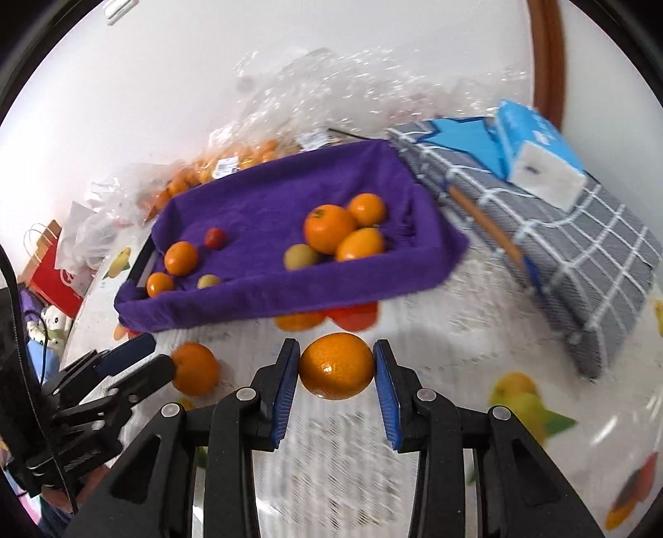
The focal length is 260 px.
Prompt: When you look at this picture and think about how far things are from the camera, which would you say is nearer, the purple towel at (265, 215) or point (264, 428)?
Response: Point (264, 428) is nearer the lens.

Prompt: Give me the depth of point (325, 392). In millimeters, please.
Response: Its depth is about 103 mm.

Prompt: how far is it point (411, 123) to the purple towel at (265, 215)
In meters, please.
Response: Approximately 0.214 m.

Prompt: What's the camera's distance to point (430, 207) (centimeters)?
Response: It's about 19.1 cm away.

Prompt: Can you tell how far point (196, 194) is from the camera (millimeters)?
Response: Looks like 321 mm.

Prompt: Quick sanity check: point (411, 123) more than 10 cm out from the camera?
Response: yes

